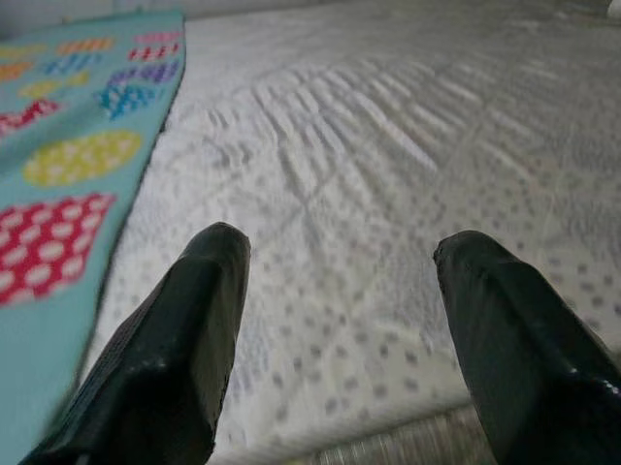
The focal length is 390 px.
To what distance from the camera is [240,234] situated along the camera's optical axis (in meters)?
0.101

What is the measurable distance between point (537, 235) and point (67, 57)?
1054 mm

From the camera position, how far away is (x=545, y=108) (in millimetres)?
515

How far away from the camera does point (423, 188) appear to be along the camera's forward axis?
1.271ft

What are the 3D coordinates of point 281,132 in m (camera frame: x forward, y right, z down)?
(0.523, -0.041, -0.127)

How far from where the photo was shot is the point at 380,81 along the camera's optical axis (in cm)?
64.7

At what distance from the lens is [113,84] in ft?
2.395

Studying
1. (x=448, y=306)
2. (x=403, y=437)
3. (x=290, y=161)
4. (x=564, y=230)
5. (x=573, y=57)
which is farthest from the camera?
(x=573, y=57)

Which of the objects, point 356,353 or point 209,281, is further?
point 356,353

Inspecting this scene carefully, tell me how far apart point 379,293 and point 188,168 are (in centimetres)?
28.9

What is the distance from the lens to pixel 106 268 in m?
0.317

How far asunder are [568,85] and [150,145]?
1.978 feet

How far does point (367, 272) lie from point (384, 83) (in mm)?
436

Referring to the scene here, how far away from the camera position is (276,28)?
1051mm

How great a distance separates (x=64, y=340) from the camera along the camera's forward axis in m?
0.262

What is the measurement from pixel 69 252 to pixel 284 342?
214mm

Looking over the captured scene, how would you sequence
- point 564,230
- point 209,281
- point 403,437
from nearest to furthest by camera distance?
point 209,281
point 403,437
point 564,230

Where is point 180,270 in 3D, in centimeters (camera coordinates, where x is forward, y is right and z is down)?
(7.3, -2.5, 0.8)

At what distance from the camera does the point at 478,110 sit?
0.524 metres

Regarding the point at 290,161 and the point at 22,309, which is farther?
the point at 290,161

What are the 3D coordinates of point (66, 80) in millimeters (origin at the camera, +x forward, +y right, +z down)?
(773, -491, -292)

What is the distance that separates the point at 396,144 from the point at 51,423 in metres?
0.407

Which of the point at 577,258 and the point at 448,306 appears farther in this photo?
the point at 577,258
